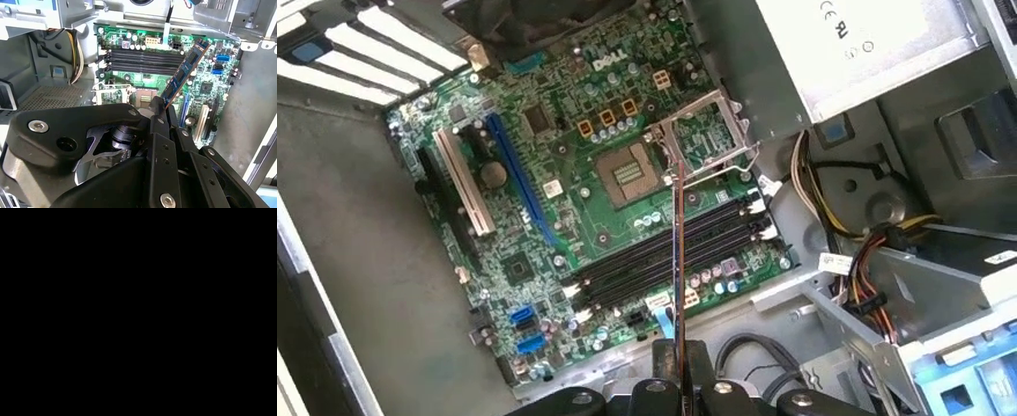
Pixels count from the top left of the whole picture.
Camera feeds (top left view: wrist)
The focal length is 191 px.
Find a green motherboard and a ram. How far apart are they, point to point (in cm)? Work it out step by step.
Green motherboard: pixel (212, 87), depth ≈ 35.7 cm
Ram: pixel (186, 70), depth ≈ 14.2 cm
Gap in the image plane ≈ 8.9 cm
Depth gap = 35.7 - 14.2 = 21.5 cm
Straight-line distance = √(gap in the image plane² + depth gap²) = √(8.9² + 21.5²) = 23.3 cm
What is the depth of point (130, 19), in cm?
29.9
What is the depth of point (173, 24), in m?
0.305
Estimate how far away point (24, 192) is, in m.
0.066
